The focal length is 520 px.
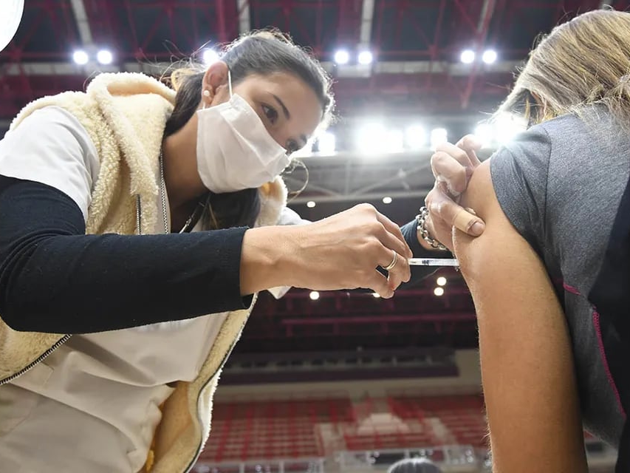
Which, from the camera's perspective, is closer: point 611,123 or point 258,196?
point 611,123

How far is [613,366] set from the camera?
542 millimetres

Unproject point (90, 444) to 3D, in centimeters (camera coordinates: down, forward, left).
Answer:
(39, 99, 42)

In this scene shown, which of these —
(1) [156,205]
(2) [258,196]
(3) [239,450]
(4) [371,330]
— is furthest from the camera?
(4) [371,330]

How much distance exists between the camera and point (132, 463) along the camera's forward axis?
1103mm

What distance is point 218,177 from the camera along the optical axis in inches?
49.9

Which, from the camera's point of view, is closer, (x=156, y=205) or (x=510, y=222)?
(x=510, y=222)

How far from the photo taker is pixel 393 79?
5.82 m

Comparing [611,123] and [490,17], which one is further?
[490,17]

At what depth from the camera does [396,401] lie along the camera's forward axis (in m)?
8.81

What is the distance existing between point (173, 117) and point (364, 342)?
28.1 feet

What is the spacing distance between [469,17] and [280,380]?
21.4 feet

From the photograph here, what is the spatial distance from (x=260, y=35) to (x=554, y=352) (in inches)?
45.2

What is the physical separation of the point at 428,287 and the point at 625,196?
7762mm

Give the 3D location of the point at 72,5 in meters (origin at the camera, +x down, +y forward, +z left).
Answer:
(-2.10, 4.79, 2.21)

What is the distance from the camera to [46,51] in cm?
529

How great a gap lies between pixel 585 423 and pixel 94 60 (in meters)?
5.46

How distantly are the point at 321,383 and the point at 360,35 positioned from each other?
5.97 meters

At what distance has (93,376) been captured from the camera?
38.5 inches

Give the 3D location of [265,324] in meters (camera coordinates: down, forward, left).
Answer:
(1.48, 8.86, 0.84)

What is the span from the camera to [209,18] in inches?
204

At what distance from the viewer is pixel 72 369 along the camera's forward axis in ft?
3.09

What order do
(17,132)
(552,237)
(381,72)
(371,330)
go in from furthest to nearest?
(371,330)
(381,72)
(17,132)
(552,237)
